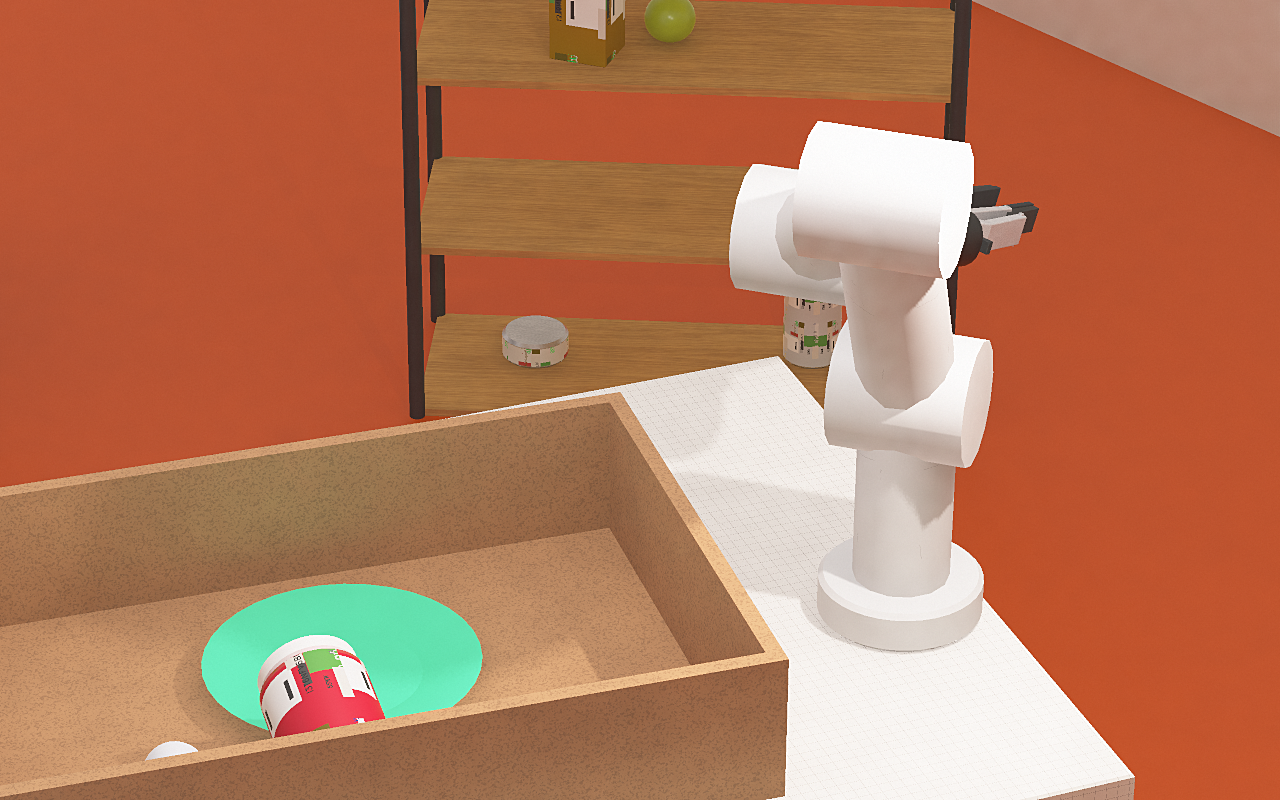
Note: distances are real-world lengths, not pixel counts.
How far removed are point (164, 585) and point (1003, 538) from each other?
1867mm

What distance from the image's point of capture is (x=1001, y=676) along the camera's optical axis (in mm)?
3098

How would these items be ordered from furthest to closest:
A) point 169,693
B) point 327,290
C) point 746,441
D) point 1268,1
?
1. point 1268,1
2. point 327,290
3. point 746,441
4. point 169,693

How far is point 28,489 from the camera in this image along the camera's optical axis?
121.86 inches

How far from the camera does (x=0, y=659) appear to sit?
3.104 meters

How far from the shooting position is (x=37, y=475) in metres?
4.966

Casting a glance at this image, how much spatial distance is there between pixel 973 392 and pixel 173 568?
640 millimetres

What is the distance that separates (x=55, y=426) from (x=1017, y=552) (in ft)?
3.975

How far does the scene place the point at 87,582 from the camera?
3.147 m

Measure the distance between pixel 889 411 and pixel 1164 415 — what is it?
212.5cm

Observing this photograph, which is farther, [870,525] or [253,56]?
[253,56]

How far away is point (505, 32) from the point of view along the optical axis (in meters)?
4.975

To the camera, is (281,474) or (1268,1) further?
(1268,1)

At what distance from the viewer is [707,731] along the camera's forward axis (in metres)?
2.910

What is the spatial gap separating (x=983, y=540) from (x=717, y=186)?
60.3cm

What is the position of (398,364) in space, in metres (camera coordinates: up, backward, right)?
(0.046, -5.209, -0.310)

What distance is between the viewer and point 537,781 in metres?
2.884

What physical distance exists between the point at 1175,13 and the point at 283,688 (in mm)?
3216

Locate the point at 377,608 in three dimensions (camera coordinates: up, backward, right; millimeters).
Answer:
(-162, -3148, -203)

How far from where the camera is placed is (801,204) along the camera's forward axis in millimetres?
2857

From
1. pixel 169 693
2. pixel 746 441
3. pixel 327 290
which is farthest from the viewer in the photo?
pixel 327 290

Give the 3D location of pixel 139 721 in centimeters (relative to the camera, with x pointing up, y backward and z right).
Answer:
(-24.0, -303.3, -37.4)
